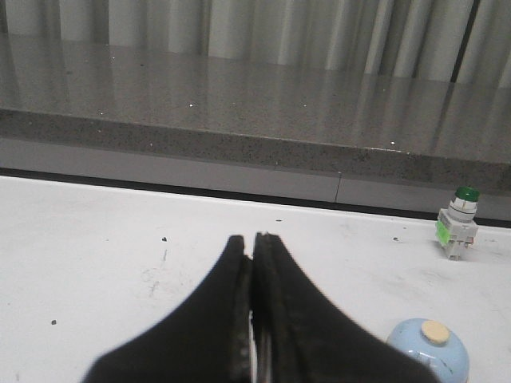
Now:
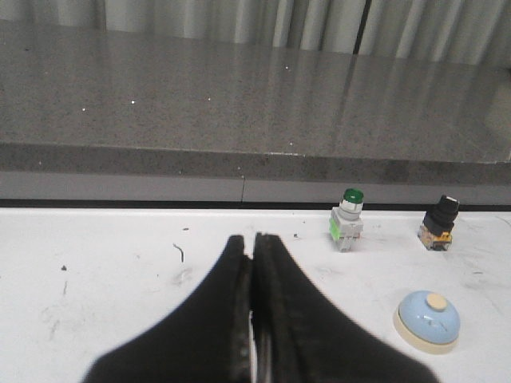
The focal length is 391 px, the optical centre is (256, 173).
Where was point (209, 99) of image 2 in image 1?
[305, 105]
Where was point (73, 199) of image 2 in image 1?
[174, 184]
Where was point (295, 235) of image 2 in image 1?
[394, 239]
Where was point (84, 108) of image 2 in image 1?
[191, 105]
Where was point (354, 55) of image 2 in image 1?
[452, 83]
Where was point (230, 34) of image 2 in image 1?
[322, 61]
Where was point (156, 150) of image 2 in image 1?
[256, 138]
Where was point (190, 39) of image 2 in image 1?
[283, 65]
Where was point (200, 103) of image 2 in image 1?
[295, 108]
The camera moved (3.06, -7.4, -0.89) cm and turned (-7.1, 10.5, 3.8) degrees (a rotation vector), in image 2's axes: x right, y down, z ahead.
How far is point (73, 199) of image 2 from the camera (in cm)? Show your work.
Match in image 1: (174, 184)
Lens distortion: small
With the camera's turn undone = (174, 184) rotated by (7.1, -10.5, -3.8) degrees = (94, 143)
Parallax in y = 143 - 199 = -56 px
Pixels from centre = 143 - 173 = -30 px
Depth = (focal length × move down - pixels from centre × move ahead) / parallax = (391 × (-7.4) - (-30) × (-0.89)) / (-56) = (-2893.4 - 26.7) / (-56) = -2920.1 / (-56) = 52.1 cm
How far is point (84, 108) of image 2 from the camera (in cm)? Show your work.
Match in image 1: (191, 105)
Lens distortion: small
With the camera's turn undone = (191, 105) rotated by (7.1, -10.5, -3.8) degrees = (104, 56)
Parallax in y = 56 - 108 = -52 px
Pixels from centre = 56 - 173 = -117 px
Depth = (focal length × move down - pixels from centre × move ahead) / parallax = (391 × (-7.4) - (-117) × (-0.89)) / (-52) = (-2893.4 - 104.13) / (-52) = -2997.53 / (-52) = 57.6 cm
